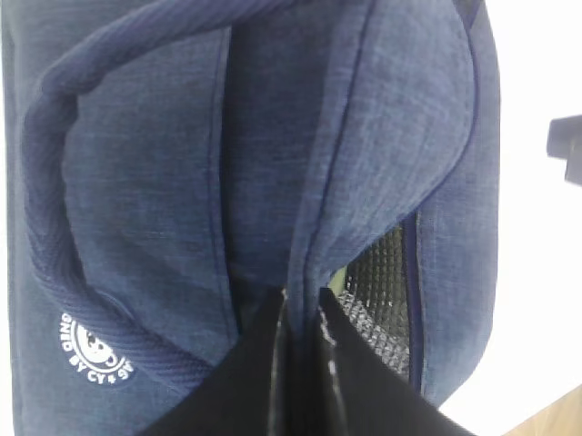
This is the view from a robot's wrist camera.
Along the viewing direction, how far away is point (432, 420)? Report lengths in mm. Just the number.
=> 63
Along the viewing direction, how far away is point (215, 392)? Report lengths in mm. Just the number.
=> 71
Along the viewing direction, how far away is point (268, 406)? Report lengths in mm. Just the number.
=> 68
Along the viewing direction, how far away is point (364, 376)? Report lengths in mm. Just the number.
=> 76
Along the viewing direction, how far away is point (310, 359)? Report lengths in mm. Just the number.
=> 98
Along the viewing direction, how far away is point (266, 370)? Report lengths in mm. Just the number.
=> 78
